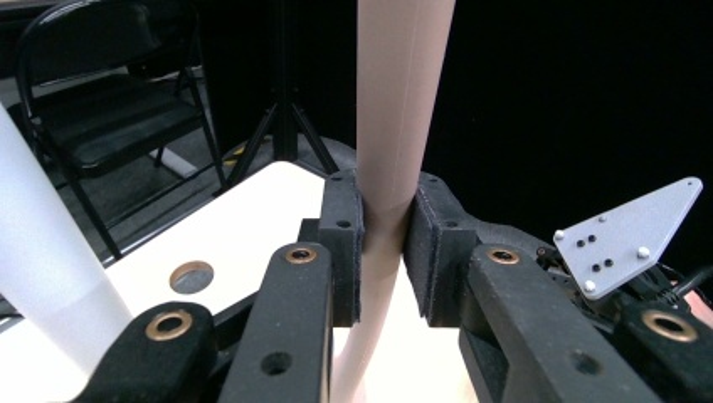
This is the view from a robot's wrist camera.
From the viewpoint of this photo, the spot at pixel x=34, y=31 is 27 in away.
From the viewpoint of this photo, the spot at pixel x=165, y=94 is 47 in away.
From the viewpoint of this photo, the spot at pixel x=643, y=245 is 8 in away.
